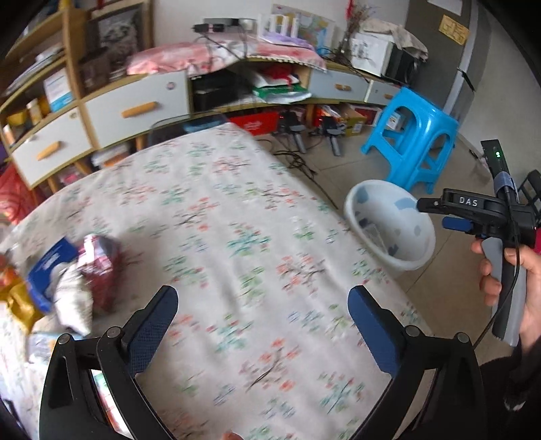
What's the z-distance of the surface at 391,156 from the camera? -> 82 centimeters
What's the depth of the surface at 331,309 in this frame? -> 20 centimeters
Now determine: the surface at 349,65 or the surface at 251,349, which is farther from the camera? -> the surface at 349,65
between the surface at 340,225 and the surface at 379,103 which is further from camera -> the surface at 379,103
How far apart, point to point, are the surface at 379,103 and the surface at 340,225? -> 133 centimeters
